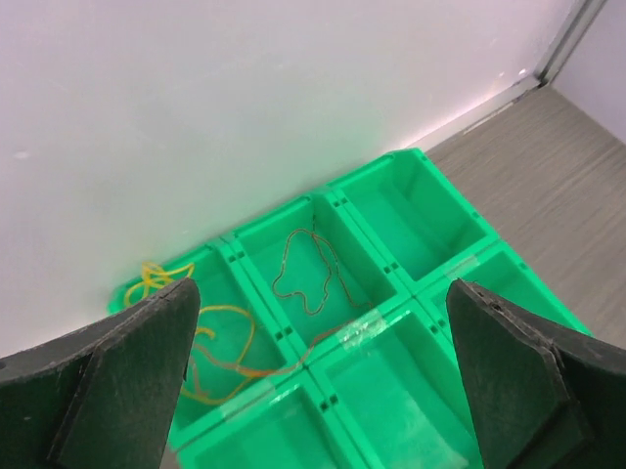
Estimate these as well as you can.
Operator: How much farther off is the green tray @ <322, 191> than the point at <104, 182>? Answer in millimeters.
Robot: 132 mm.
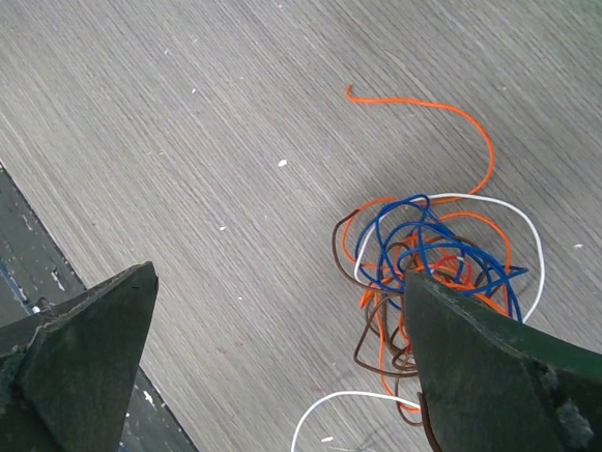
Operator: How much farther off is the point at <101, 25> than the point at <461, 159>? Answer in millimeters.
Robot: 63 mm.
